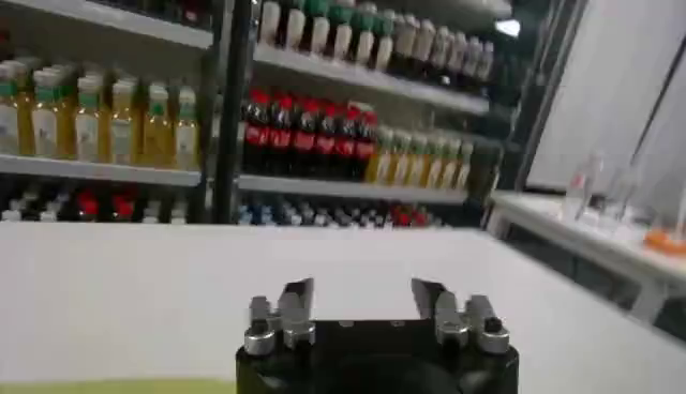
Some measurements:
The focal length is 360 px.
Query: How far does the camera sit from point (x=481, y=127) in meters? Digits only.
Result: 1.38
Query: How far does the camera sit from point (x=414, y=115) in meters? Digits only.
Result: 1.60
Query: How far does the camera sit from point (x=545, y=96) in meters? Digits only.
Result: 2.26
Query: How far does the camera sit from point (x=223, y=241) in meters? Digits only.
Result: 0.48
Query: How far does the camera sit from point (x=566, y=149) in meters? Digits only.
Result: 2.45
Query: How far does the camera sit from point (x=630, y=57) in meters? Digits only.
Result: 2.36
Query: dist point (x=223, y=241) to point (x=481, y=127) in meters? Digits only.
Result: 1.19
